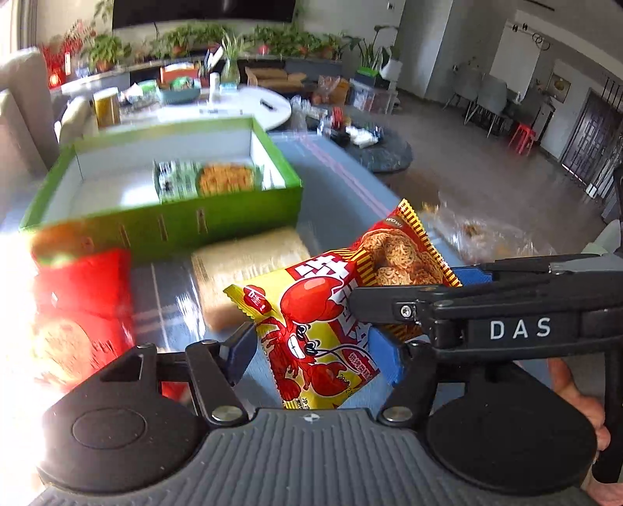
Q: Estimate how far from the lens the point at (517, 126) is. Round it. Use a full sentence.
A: Along the camera's viewing axis, the point at (517, 126) is 3.4 meters out.
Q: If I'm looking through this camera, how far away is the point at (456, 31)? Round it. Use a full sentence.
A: The point at (456, 31) lies at roughly 2.9 meters from the camera.
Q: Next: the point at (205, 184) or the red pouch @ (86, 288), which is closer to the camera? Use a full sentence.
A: Measured from the camera, the closer of the point at (205, 184) and the red pouch @ (86, 288) is the red pouch @ (86, 288).
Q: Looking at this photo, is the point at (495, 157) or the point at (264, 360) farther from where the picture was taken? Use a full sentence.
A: Of the point at (495, 157) and the point at (264, 360), the one with the larger depth is the point at (495, 157).
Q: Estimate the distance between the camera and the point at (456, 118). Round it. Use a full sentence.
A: The depth of the point at (456, 118) is 3.5 meters.
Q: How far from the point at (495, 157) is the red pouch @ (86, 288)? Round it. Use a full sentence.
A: The red pouch @ (86, 288) and the point at (495, 157) sit about 3.6 meters from each other.
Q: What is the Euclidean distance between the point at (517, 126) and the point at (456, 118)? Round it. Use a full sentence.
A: From the point at (517, 126) to the point at (456, 118) it is 1.2 meters.
